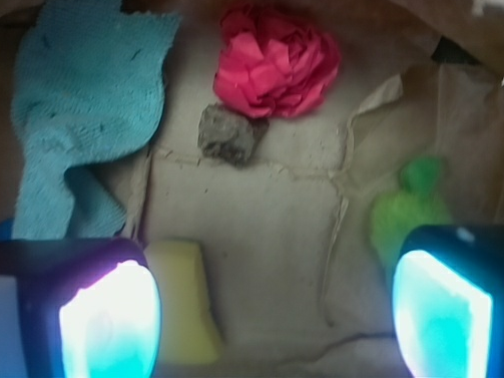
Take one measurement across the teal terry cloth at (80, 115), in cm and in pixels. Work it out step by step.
Physical size ≈ 7.6 cm
Edge pixels: (12, 103), (155, 130)
Size in the image = √((155 - 12)² + (130 - 103)²) = 146 px
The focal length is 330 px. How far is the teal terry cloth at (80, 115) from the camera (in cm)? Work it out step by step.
Depth = focal length × physical size / size in the image = 330 × 7.6 / 146 = 17.2 cm
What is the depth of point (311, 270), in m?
0.184
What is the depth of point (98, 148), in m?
0.154
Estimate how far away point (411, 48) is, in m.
0.178
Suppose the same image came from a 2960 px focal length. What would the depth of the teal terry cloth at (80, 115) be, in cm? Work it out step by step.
Depth = focal length × physical size / size in the image = 2960 × 7.6 / 146 = 154.1 cm
